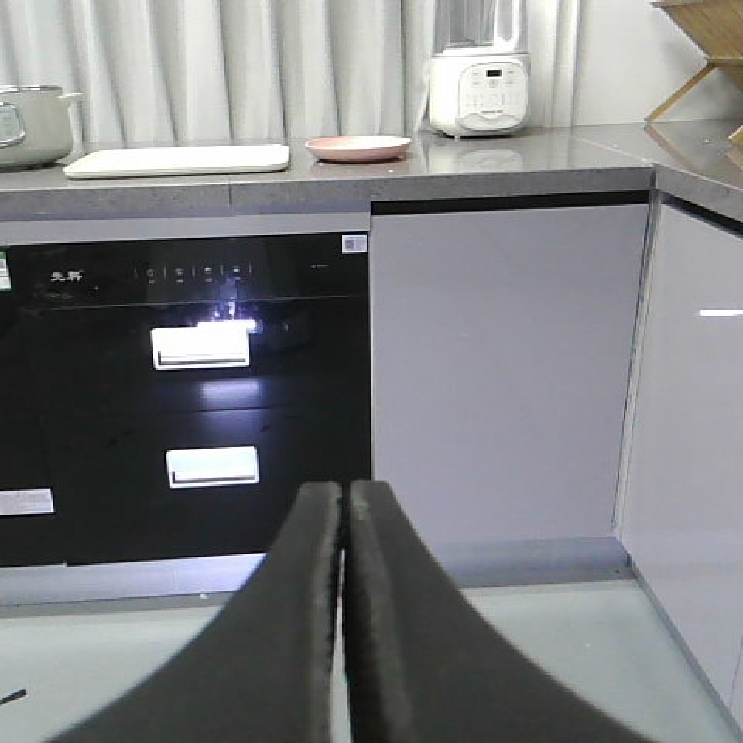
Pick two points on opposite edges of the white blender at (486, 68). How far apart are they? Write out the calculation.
Actual size ≈ 20.3 cm
Opposite edges: (431, 68), (528, 68)
Apparent size = 528 − 431 = 97 px
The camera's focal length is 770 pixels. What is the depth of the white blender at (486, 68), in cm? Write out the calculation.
Distance from the camera = focal length × actual size / apparent size = 770 × 20.3 / 97 = 161.1 cm
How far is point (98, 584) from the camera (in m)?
1.514
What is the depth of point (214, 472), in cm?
142.9
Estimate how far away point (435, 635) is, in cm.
7.6
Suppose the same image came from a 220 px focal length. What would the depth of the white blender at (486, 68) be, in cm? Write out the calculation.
Distance from the camera = focal length × actual size / apparent size = 220 × 20.3 / 97 = 46.0 cm
